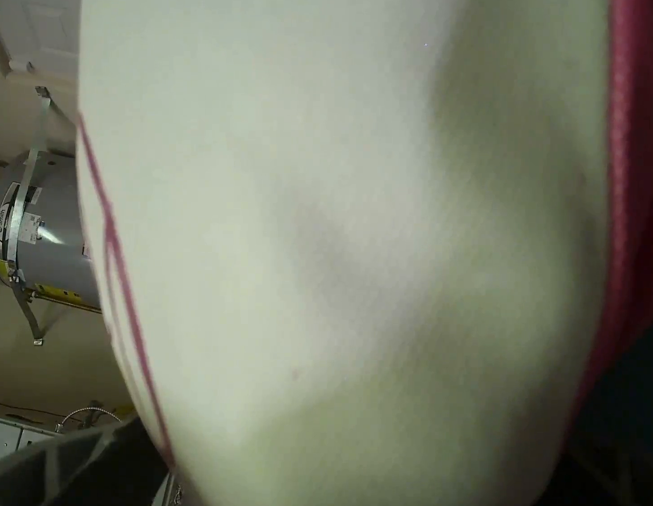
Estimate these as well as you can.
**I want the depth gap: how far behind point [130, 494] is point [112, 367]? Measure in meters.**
Roughly 1.94 meters.

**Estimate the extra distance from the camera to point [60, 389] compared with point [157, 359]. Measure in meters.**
Roughly 1.87 meters.

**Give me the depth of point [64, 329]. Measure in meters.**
Roughly 2.03 meters.

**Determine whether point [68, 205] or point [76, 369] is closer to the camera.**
Point [68, 205].

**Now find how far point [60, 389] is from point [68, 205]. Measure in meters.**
Roughly 0.89 meters.

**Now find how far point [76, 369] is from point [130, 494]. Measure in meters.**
Roughly 2.28 meters.

